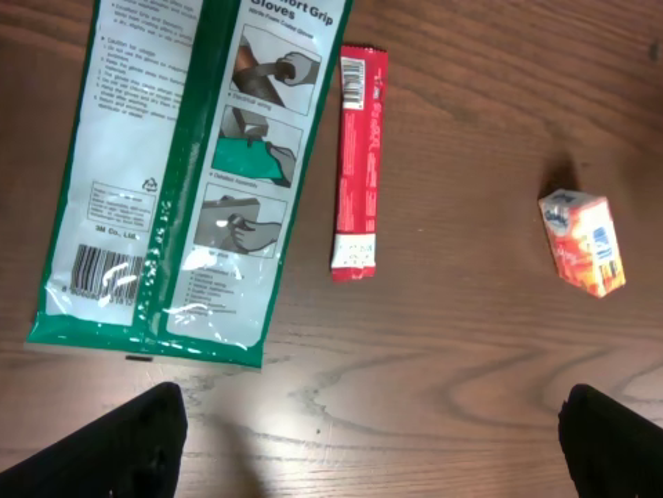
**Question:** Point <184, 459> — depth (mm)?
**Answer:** 330

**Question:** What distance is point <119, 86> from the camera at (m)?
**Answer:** 0.260

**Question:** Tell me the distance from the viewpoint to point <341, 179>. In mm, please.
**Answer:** 302

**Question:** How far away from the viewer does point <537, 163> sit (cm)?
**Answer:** 34.3

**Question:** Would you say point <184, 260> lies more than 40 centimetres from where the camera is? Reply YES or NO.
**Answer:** NO

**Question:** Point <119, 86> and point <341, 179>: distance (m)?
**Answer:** 0.139

